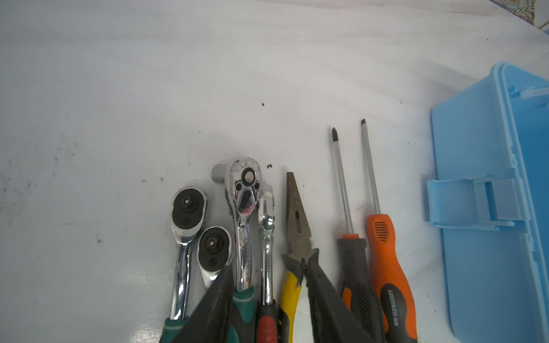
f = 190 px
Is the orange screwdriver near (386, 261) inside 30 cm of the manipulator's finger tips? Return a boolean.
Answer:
True
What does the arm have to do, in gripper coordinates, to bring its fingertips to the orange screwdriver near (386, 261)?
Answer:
10.4 cm right, 5.9 cm down, 5.5 cm forward
